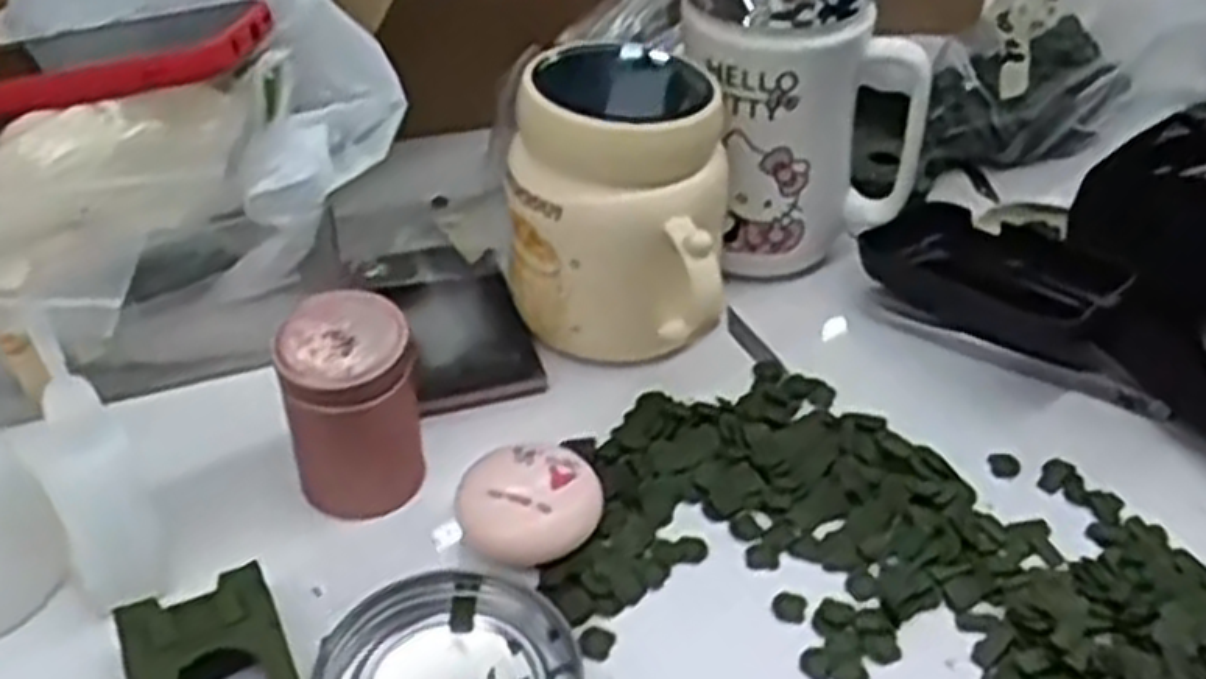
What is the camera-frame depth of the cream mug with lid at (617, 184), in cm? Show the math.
Opposite edges: (617, 42), (617, 363)
Actual span across the line of sight ≈ 12.4 cm
Apparent span = 363 - 42 = 321 px
Focal length ≈ 1190 px
Distance = focal length · actual span / apparent span = 1190 · 12.4 / 321 = 46.0 cm
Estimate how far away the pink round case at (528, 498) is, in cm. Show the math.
Opposite edges: (454, 505), (603, 505)
Actual span across the line of sight ≈ 5.1 cm
Apparent span = 603 - 454 = 149 px
Distance = focal length · actual span / apparent span = 1190 · 5.1 / 149 = 40.7 cm
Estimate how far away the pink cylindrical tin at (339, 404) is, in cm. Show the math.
Opposite edges: (329, 291), (380, 516)
Actual span across the line of sight ≈ 7.9 cm
Apparent span = √((380 - 329)² + (516 - 291)²) = 231 px
Distance = focal length · actual span / apparent span = 1190 · 7.9 / 231 = 40.7 cm
